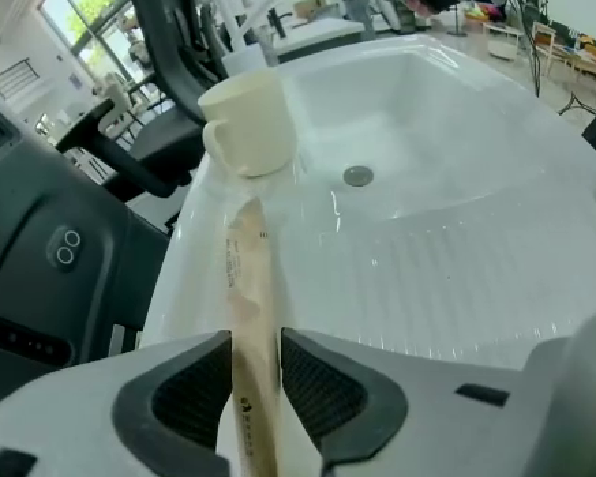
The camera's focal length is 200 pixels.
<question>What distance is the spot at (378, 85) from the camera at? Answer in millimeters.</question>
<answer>About 399 millimeters</answer>
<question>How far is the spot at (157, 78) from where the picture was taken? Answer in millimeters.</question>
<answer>About 281 millimeters</answer>
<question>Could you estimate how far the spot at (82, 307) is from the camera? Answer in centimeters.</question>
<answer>About 14.6 centimeters</answer>
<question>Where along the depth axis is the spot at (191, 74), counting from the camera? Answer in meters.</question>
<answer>About 0.335 meters</answer>
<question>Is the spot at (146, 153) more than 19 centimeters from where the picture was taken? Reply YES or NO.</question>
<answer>YES</answer>
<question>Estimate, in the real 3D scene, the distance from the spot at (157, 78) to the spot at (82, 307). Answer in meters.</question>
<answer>About 0.436 meters</answer>
